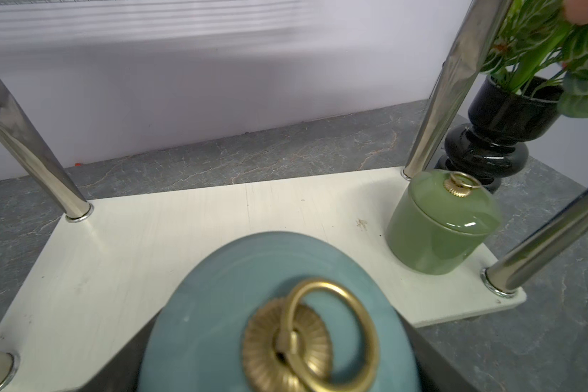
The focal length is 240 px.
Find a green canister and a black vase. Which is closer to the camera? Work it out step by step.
Green canister: pixel (446, 213), depth ≈ 20.7 cm
Black vase: pixel (510, 118), depth ≈ 30.6 cm
Compare the depths: 20.7 < 30.6
Answer: green canister
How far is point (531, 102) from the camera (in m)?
0.285
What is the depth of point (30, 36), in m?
0.365
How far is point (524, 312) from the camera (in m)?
0.289
